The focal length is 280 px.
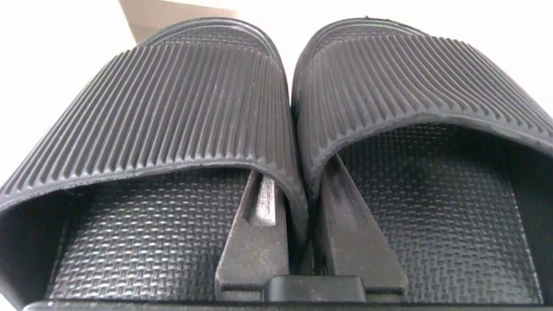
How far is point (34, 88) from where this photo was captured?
0.974 ft

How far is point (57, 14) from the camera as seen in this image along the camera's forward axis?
0.698ft

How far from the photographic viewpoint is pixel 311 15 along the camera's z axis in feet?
0.866

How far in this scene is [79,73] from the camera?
0.880 feet

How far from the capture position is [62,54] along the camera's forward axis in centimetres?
25.0
